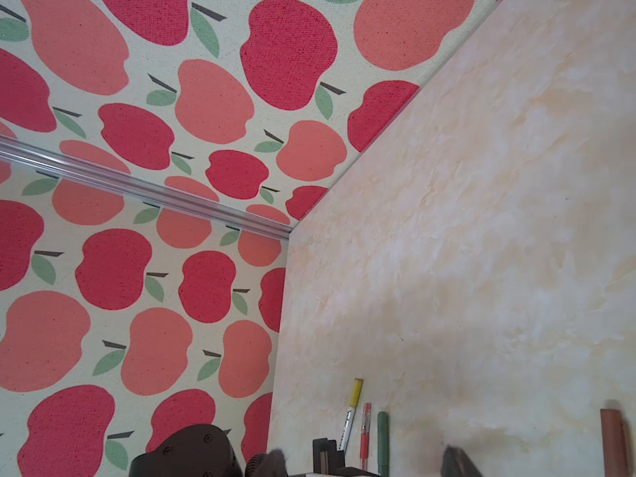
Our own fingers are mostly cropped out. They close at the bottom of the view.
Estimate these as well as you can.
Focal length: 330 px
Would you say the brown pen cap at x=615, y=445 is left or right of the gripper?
right
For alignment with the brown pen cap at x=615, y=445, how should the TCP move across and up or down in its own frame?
Right by 16.9 centimetres, then down by 10.2 centimetres.
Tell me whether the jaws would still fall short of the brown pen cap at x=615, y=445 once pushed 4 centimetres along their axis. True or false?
True.
